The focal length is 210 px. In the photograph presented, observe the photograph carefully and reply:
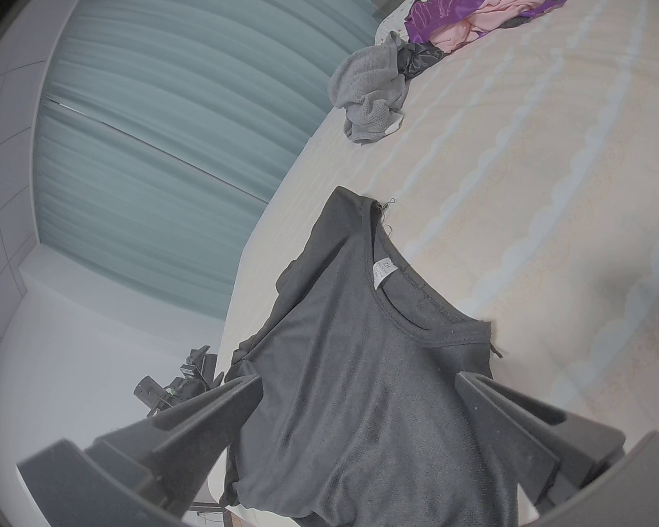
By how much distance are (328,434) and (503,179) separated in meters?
0.276

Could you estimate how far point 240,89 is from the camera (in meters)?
1.099

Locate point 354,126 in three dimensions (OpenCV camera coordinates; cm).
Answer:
(4.3, -26.3, 36.8)

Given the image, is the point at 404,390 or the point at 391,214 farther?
the point at 391,214

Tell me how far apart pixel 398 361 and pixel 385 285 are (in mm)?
71

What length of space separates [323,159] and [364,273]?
0.498 m

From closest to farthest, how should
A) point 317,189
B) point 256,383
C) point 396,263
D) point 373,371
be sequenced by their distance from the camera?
1. point 256,383
2. point 373,371
3. point 396,263
4. point 317,189

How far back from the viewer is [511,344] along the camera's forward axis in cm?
9.0

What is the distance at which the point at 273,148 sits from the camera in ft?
4.528

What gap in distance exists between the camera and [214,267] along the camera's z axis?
198.3 cm

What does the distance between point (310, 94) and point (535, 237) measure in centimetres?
156.5

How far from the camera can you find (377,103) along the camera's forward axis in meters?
0.287

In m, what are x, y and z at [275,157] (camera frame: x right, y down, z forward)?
(-0.396, -0.749, 1.422)

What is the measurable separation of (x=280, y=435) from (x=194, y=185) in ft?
5.781

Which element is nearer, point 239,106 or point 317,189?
point 317,189

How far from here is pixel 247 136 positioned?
1.302 metres

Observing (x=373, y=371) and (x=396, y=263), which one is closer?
(x=373, y=371)

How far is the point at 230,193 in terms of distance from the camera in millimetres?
1541

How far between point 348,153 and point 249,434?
1.955ft

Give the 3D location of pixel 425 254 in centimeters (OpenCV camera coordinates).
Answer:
(8.2, -0.8, 17.1)

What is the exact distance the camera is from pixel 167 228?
5.357ft

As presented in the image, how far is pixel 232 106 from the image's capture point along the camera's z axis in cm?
115.8

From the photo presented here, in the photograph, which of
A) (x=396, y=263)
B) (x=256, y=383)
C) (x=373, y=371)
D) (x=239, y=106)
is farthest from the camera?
(x=239, y=106)
